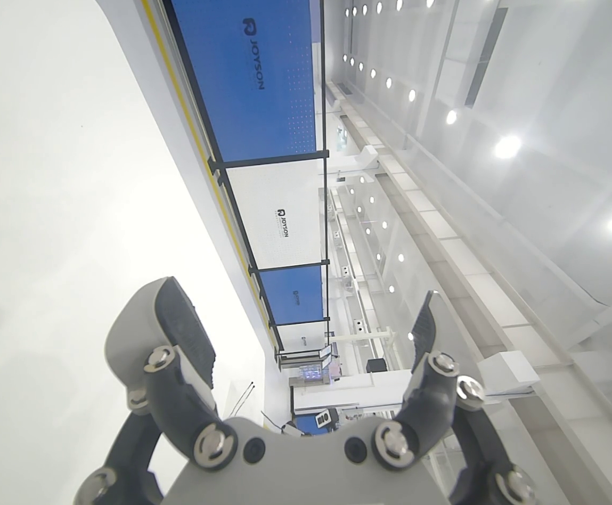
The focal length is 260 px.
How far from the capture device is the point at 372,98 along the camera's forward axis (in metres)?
7.859

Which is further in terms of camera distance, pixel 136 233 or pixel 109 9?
pixel 109 9

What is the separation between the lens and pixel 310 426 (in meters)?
4.063

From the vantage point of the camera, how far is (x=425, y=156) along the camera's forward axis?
5850 mm

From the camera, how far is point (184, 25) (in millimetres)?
1770

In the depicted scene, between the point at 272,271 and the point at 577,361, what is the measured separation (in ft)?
14.694

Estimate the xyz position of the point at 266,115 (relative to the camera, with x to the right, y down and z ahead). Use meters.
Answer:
(-0.327, -1.111, 2.097)

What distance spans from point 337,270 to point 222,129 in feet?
17.171

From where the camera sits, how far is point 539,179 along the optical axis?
3617mm

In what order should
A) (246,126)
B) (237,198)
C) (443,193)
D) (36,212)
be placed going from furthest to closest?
(443,193)
(237,198)
(246,126)
(36,212)

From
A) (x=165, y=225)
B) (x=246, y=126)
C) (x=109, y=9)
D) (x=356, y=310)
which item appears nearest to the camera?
(x=165, y=225)

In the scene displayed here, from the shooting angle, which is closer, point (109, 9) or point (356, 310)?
point (109, 9)

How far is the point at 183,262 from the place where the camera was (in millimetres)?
415

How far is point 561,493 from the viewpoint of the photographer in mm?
2540

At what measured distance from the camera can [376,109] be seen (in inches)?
303.54

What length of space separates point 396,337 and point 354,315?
1.158m

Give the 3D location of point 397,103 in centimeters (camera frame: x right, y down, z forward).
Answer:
(238.7, -386.2, 672.8)

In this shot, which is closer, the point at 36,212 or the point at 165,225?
the point at 36,212

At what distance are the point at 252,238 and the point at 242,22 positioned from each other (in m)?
1.696

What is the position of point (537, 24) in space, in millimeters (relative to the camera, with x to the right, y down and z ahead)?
(3174, -3134, 3454)

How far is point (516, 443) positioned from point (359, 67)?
34.620ft

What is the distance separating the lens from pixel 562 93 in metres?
3.233

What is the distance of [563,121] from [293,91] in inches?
146.69
